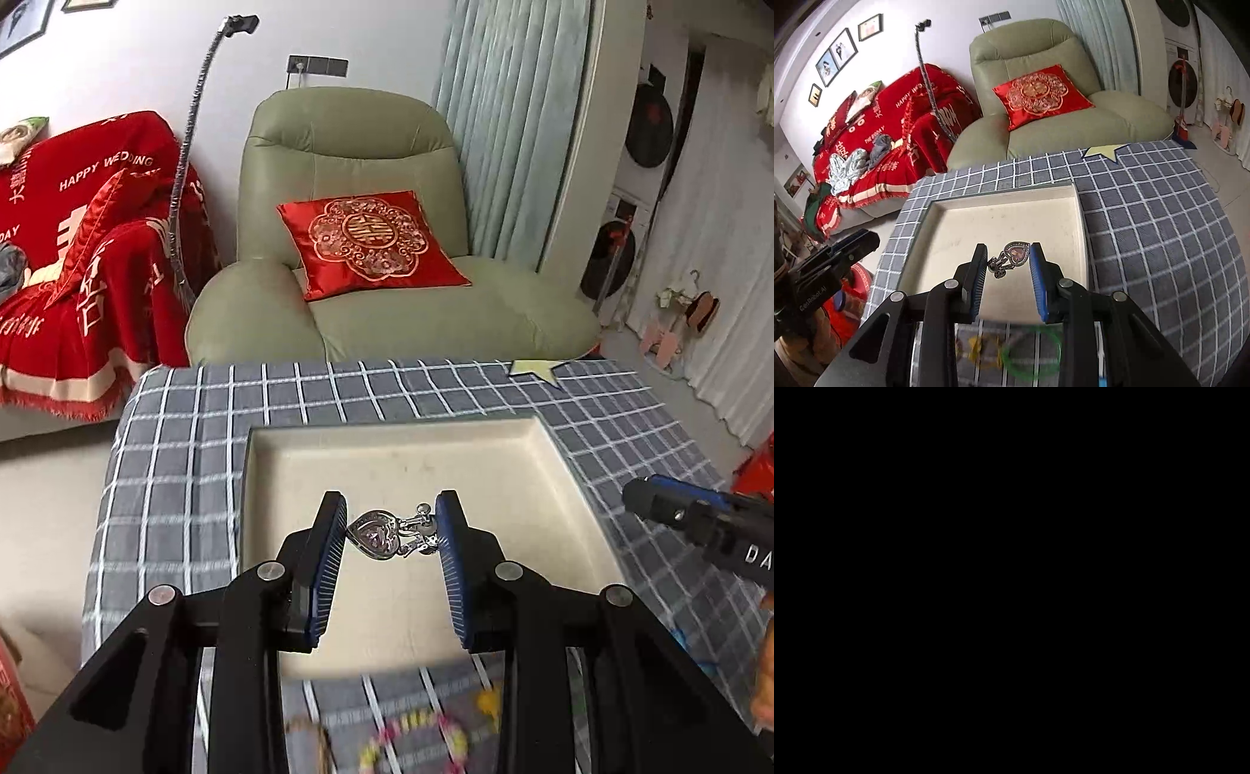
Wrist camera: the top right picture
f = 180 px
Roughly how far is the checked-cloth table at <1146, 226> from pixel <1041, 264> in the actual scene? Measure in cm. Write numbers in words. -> Twenty-four centimetres
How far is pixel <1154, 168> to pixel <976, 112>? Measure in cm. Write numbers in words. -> One hundred forty centimetres
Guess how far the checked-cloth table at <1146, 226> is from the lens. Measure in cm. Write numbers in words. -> Twenty-two centimetres
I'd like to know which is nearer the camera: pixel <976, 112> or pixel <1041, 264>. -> Pixel <1041, 264>
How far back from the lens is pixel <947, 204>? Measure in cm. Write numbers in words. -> Thirty-seven centimetres
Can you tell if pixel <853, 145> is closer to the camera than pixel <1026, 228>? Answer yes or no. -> No
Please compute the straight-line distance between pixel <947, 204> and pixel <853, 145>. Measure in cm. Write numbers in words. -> One hundred eighty-four centimetres
